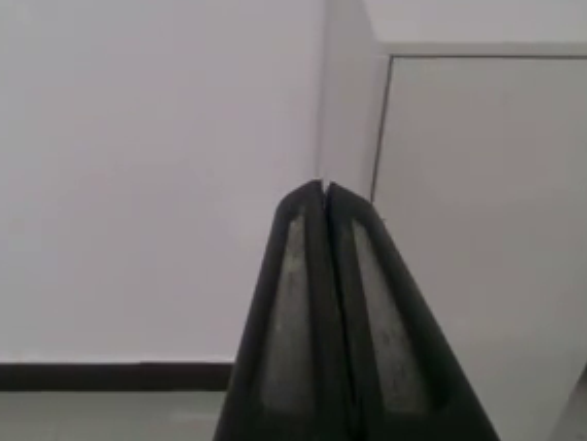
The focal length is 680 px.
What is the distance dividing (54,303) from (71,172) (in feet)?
0.732

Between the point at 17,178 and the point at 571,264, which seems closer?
the point at 571,264

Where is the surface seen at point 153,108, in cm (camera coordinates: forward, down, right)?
(70.3, -11.7, -14.7)

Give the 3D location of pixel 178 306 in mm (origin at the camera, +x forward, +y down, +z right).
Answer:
(898, 114, -156)

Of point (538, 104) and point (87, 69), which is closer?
point (538, 104)

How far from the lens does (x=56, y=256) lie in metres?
0.829

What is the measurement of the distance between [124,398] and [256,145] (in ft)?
1.572

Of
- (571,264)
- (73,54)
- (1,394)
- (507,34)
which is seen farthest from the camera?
(1,394)

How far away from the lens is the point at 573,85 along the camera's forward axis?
0.418 m

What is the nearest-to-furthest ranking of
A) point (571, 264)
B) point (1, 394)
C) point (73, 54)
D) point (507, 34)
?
point (507, 34)
point (571, 264)
point (73, 54)
point (1, 394)

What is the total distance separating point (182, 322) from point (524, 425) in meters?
0.457

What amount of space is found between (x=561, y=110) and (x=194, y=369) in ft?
2.274

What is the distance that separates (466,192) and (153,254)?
1.560 feet

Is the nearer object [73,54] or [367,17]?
[367,17]

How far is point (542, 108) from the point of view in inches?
16.79

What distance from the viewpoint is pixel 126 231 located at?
0.808 metres

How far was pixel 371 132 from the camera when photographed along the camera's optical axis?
0.425 metres

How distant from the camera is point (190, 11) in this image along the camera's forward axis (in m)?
0.640

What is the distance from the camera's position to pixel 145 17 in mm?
642

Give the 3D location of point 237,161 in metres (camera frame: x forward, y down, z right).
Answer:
(0.752, -0.065, -0.063)

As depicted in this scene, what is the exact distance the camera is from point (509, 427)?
686 millimetres

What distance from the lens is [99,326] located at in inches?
36.10

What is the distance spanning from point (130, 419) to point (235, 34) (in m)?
0.591
